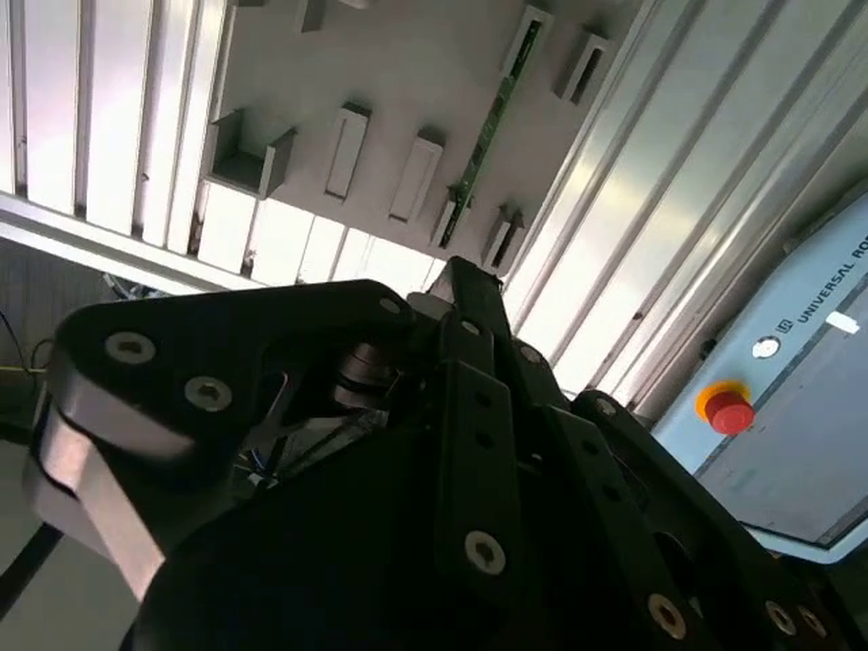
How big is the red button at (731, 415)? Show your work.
Actual span ≈ 3.0 cm
Edge pixels: (718, 394), (741, 432)
Span in pixels = sqrt((741 - 718)^2 + (432 - 394)^2) = 44 px
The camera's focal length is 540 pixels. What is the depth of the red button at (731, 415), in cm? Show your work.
Distance from the camera = focal length * actual span / span in pixels = 540 * 3.0 / 44 = 36.8 cm
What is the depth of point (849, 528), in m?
0.451
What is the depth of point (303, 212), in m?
0.362
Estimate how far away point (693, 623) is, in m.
0.068
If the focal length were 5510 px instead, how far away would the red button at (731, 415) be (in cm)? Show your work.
Distance from the camera = focal length * actual span / span in pixels = 5510 * 3.0 / 44 = 375.7 cm
